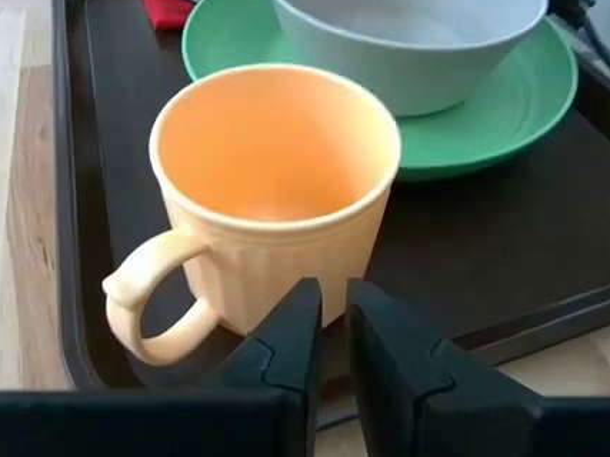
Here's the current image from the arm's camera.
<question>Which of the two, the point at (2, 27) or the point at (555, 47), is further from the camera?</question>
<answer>the point at (2, 27)</answer>
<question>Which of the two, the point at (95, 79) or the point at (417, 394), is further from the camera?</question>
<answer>the point at (95, 79)</answer>
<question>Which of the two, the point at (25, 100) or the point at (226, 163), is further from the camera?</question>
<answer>the point at (25, 100)</answer>
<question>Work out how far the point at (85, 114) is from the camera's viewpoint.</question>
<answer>0.295 m</answer>
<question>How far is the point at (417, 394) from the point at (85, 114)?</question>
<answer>0.297 m</answer>
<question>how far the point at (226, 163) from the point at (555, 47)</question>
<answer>0.249 m</answer>
